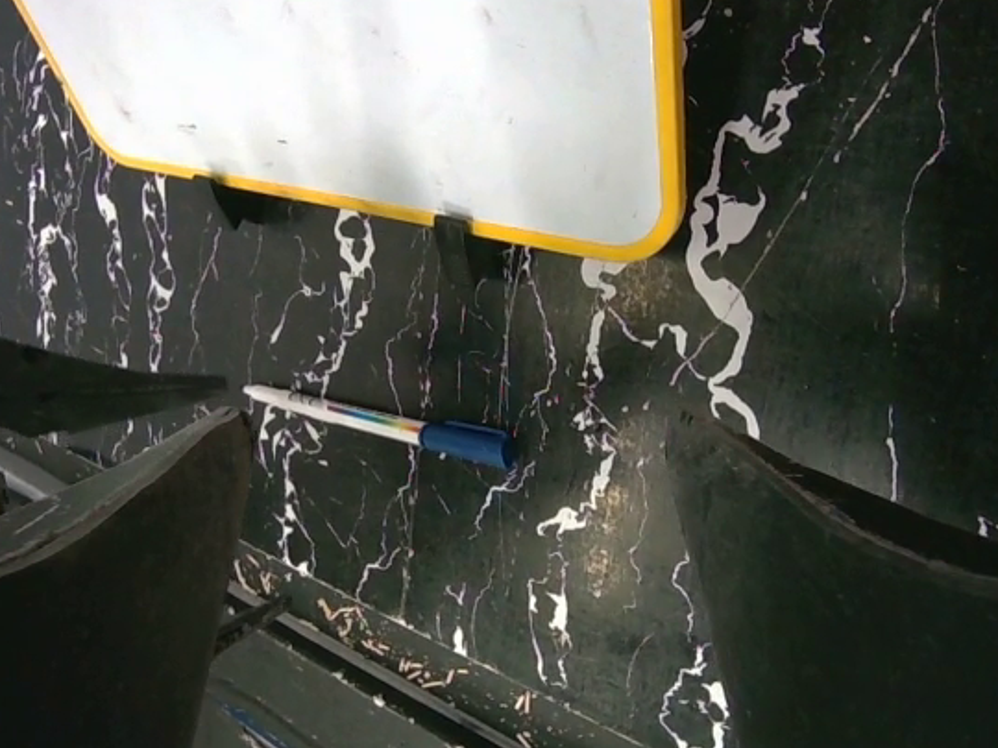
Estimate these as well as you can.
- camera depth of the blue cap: 303 mm
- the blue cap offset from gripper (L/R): left: 4 mm
